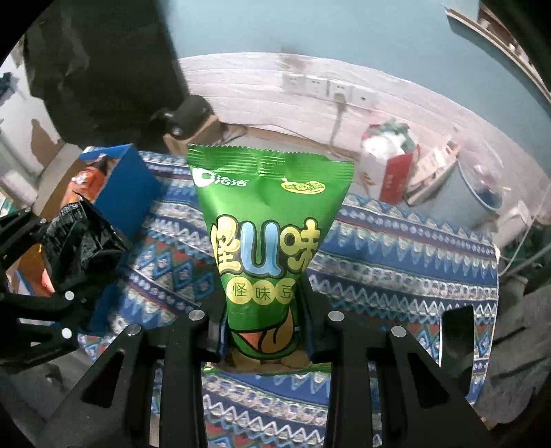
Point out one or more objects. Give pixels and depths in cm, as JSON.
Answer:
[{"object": "green snack bag", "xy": [269, 224], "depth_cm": 7.9}]

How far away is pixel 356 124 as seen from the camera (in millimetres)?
699

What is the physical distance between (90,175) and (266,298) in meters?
0.394

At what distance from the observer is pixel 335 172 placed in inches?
3.51

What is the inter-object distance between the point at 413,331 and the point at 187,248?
0.353 m

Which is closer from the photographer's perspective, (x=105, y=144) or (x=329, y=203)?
(x=329, y=203)

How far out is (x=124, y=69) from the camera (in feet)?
1.657

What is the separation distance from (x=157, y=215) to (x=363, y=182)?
2.160 feet

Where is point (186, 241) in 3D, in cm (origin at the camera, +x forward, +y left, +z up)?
(29.8, 11.9, -2.7)

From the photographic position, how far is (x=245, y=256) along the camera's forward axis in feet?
0.255

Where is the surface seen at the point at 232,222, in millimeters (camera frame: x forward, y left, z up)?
(80, 13, 0)

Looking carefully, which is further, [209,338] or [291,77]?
[291,77]

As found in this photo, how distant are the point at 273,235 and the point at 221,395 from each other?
0.830ft

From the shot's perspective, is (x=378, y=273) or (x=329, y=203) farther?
(x=378, y=273)

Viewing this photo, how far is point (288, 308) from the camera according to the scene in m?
0.082

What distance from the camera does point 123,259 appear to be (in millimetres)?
298

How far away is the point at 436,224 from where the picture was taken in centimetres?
26.1

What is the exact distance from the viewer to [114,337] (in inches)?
8.76
